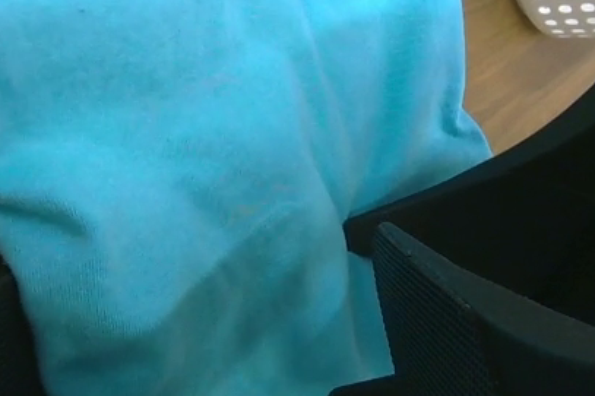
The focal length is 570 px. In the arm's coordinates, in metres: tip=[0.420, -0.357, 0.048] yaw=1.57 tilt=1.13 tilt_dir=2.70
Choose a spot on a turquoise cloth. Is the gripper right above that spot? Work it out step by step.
Turquoise cloth: at (149, 70)
Where the gripper would land: (216, 236)
Error right in the image ≈ -0.024 m
Error up in the image ≈ 0.039 m
Image right, in the arm's axes = (cos(yaw), sin(yaw)) = (cos(1.57), sin(1.57)) = (0.001, 1.000)
Image up, in the arm's axes = (-sin(yaw), cos(yaw)) = (-1.000, 0.001)
Move = error right * image right + error up * image up = -0.024 * (0.001, 1.000) + 0.039 * (-1.000, 0.001) = (-0.039, -0.024) m
Target = tip + move = (0.420, -0.357) + (-0.039, -0.024) = (0.381, -0.381) m
Length of the move = sqrt((-0.039)^2 + (-0.024)^2) = 0.046 m
Lined up (within 0.02 m)? 0.046 >= 0.02, so no
